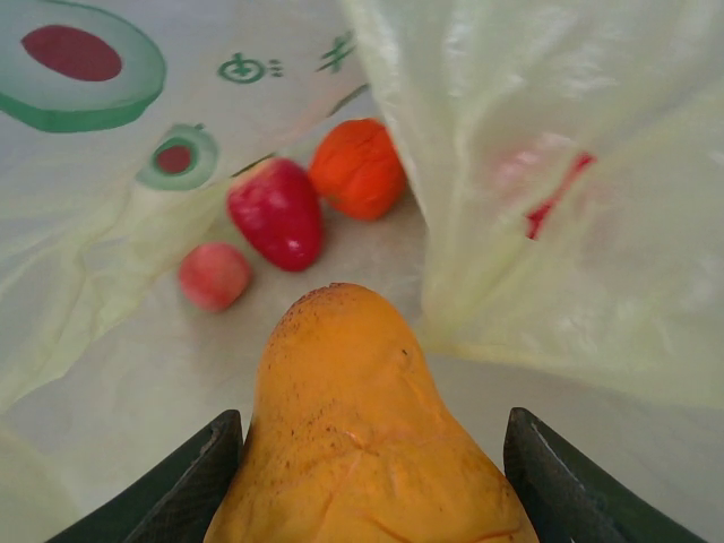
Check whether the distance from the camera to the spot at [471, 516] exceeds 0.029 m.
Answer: yes
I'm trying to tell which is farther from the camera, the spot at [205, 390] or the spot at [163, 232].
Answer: the spot at [163, 232]
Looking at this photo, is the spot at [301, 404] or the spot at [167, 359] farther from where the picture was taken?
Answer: the spot at [167, 359]
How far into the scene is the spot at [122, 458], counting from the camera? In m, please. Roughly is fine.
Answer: approximately 0.25 m
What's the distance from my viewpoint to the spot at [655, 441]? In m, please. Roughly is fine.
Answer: approximately 0.18 m
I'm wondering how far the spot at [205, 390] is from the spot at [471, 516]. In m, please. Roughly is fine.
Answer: approximately 0.22 m
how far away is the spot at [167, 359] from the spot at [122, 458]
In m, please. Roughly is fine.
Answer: approximately 0.06 m
